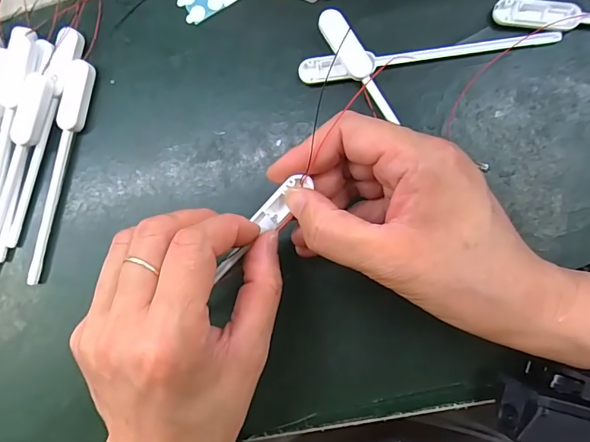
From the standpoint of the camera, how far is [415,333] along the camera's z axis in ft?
0.801

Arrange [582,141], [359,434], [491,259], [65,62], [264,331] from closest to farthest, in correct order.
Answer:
1. [491,259]
2. [264,331]
3. [582,141]
4. [65,62]
5. [359,434]

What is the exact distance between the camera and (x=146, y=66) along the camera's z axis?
0.278 m

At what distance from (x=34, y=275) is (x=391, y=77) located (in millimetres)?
256

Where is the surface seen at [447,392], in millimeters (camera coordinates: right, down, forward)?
(86, 96, 241)

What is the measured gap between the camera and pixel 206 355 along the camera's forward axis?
17.1 centimetres

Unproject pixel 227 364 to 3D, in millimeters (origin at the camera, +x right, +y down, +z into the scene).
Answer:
(-29, 62, 185)

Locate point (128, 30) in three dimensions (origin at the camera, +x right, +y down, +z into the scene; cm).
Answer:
(-10.9, -12.5, 28.1)

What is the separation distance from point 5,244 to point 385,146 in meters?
0.251

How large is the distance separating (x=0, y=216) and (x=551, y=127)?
340mm

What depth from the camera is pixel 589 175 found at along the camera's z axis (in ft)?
0.773

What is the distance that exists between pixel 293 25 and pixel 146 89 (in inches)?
4.04

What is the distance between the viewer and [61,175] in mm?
278

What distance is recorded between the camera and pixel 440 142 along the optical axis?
178mm

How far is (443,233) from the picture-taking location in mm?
174

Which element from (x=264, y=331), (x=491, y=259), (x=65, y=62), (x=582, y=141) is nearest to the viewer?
(x=491, y=259)

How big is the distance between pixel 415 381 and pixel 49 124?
0.900ft

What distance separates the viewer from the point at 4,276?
28.2cm

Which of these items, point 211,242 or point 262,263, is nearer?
point 211,242

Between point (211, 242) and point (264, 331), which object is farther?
point (264, 331)

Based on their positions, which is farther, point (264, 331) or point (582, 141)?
point (582, 141)

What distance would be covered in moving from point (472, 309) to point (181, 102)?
0.208m

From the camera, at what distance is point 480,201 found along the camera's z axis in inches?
6.89
